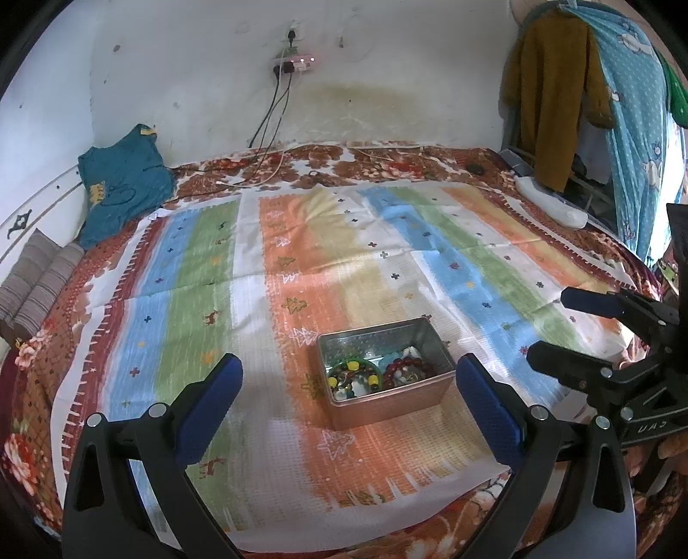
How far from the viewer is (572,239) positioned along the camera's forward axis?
70.3cm

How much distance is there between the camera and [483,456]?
21.7 cm

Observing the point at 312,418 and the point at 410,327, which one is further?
the point at 410,327

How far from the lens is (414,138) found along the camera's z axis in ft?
3.67

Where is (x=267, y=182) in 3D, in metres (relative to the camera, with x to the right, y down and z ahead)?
(-0.277, -0.344, 0.827)

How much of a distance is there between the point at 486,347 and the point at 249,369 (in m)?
0.34

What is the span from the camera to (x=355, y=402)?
0.756ft

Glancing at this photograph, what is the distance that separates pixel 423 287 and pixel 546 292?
309 millimetres

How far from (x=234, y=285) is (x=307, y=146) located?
2.697 ft

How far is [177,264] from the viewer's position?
47.6 cm

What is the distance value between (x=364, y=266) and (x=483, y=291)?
9.51 inches

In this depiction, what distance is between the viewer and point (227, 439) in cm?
23.3

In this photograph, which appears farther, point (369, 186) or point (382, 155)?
point (382, 155)

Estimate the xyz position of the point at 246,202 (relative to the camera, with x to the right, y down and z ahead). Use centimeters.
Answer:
(-29.9, -23.8, 70.8)

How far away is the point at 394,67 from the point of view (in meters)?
0.86

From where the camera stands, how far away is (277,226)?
0.60 metres

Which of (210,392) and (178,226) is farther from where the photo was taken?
(178,226)

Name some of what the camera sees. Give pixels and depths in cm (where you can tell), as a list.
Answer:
- dark red bead bracelet (406,370)
- teal garment (124,184)
- rectangular metal tin (389,410): 25.9 cm
- striped cloth (300,266): 49.6 cm
- striped cushion (39,283)
